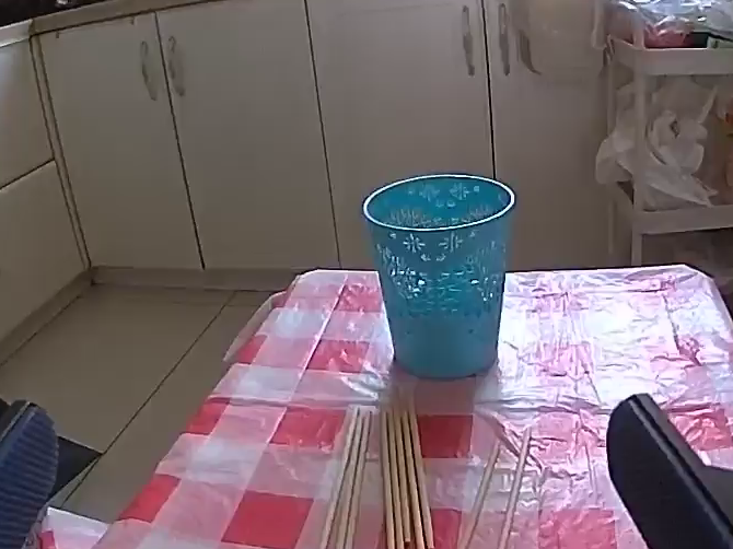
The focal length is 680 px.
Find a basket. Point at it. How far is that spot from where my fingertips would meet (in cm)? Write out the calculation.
Where the fingertips would meet: pixel (336, 405), depth: about 12.9 cm
Basket: pixel (432, 299), depth: about 56.7 cm
Forward = object depth - fingertip depth = 56.7 - 12.9 = 43.8 cm
Right of the fingertips: about 8.5 cm
Down from the fingertips: about 3.1 cm
Straight-line distance = sqrt(forward^2 + right^2 + down^2) = sqrt(43.8^2 + 8.5^2 + 3.1^2) = 44.7 cm
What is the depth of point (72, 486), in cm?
109.5
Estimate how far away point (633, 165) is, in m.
1.075
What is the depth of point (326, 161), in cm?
150.5
